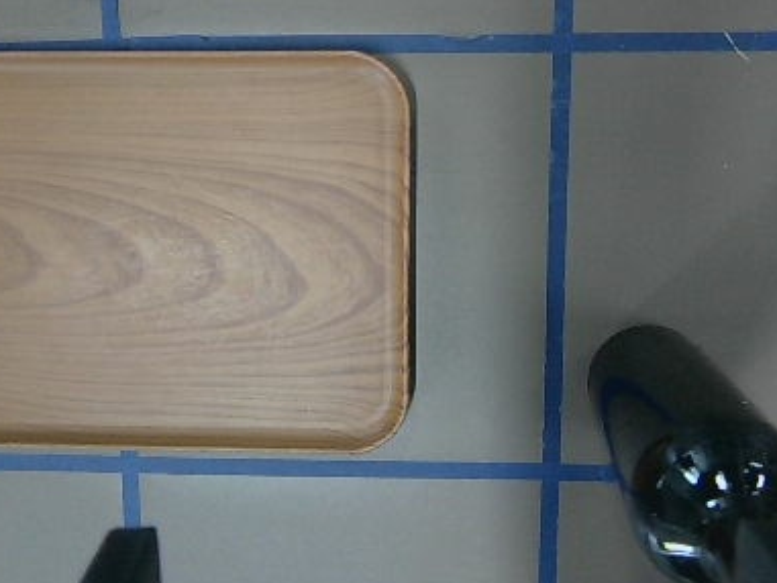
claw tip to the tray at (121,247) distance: 40.1 cm
